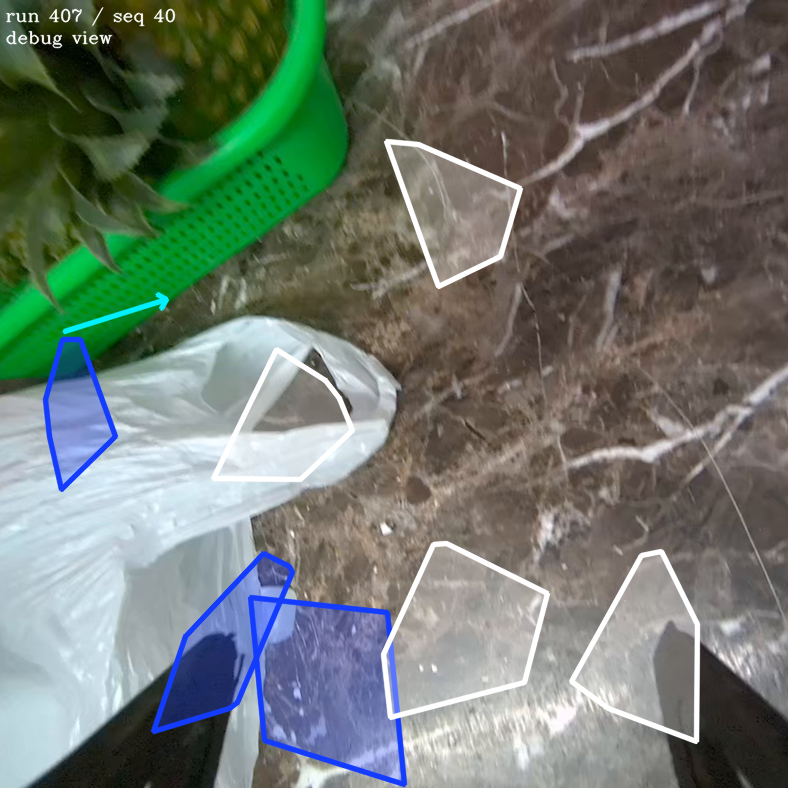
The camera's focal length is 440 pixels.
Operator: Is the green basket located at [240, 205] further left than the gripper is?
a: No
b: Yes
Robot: b: Yes
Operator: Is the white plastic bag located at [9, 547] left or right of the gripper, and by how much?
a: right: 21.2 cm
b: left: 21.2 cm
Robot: b: left: 21.2 cm
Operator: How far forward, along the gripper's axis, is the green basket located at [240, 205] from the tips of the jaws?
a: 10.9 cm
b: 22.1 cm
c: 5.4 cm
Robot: b: 22.1 cm
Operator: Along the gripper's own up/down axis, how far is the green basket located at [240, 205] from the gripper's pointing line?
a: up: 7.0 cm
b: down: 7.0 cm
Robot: a: up: 7.0 cm
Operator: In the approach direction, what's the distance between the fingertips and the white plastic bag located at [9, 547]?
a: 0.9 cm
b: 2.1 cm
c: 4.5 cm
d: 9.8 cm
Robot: d: 9.8 cm
